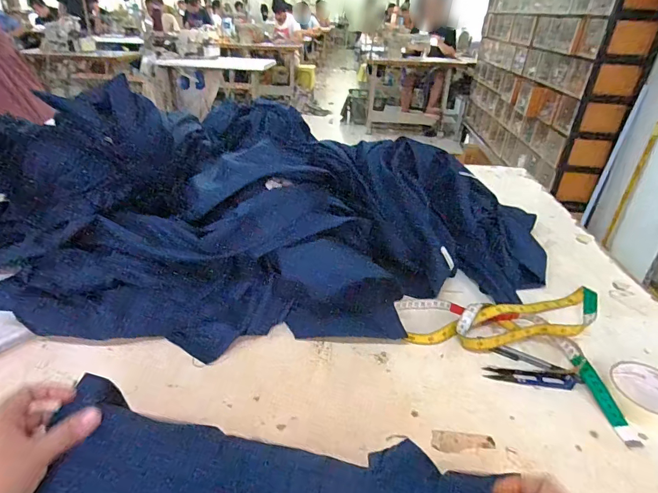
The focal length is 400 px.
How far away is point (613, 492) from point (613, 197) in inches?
76.40

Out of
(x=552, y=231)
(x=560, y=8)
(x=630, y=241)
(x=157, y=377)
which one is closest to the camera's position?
(x=157, y=377)

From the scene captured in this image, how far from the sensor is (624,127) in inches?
74.33

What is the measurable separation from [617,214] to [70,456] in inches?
88.04

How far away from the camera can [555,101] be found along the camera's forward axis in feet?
6.758

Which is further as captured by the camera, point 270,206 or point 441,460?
point 270,206

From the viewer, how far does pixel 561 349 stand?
1.812 feet

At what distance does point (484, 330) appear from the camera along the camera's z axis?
581 millimetres

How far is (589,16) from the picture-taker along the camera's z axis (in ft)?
5.972

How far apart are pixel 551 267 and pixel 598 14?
1.690 meters

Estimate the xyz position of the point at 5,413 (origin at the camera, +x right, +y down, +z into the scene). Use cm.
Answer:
(-26.5, 13.7, 33.1)

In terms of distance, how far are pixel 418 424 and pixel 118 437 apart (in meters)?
0.302

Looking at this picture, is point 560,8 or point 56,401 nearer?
point 56,401

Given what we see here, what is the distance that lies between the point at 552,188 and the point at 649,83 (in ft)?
1.916

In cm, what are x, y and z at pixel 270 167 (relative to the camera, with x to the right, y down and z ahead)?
(-10.1, -13.6, 69.6)

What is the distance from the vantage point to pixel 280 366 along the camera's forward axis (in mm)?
516

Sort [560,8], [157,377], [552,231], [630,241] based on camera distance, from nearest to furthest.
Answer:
[157,377] < [552,231] < [630,241] < [560,8]

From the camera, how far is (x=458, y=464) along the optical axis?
411 millimetres

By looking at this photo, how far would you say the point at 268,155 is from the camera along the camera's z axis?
71.7 cm

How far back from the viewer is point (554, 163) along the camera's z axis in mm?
2034

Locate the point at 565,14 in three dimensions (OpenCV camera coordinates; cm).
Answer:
(118.7, -116.4, 202.8)

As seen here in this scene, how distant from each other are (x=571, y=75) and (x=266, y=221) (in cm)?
208.9

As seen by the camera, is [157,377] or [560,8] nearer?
[157,377]
